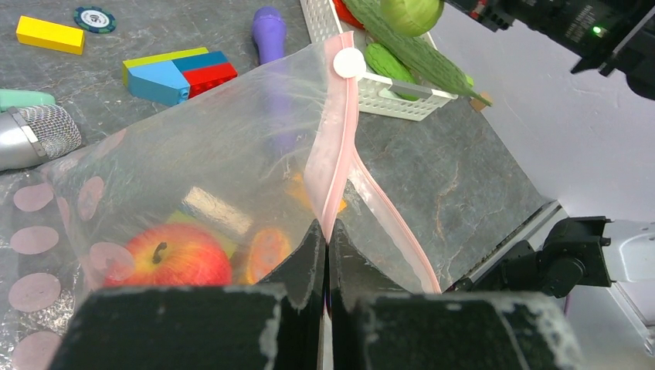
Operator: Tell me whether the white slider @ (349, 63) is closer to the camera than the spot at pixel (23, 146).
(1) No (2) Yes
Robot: 2
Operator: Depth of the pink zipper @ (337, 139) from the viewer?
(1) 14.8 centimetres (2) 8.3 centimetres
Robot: 1
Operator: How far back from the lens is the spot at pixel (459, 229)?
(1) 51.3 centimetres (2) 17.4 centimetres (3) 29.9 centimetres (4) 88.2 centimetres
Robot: 1
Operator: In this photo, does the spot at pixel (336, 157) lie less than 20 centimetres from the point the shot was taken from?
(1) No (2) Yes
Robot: 2
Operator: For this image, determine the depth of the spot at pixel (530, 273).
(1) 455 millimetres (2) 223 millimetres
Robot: 1
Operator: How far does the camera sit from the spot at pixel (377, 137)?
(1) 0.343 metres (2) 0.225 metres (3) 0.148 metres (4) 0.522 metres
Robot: 4
